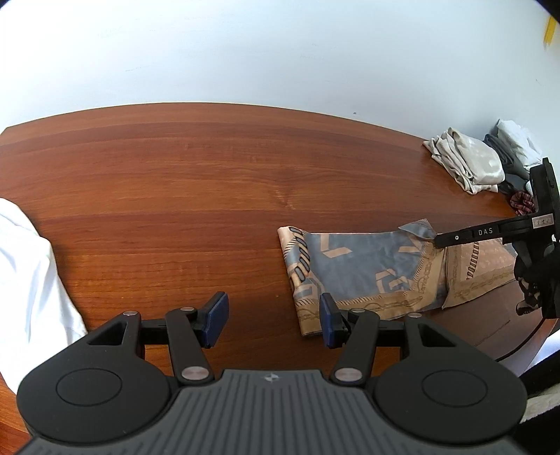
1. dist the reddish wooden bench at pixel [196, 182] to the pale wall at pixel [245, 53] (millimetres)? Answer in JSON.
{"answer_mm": 340}
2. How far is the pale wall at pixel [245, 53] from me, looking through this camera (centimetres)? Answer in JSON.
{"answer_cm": 45.9}
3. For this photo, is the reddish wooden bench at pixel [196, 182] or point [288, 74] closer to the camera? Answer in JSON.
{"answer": "reddish wooden bench at pixel [196, 182]"}
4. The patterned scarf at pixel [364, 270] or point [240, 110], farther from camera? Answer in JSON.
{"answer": "point [240, 110]"}
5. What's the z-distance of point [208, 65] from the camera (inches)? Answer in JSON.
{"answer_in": 18.3}
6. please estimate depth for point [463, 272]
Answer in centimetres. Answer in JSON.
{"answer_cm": 34.4}
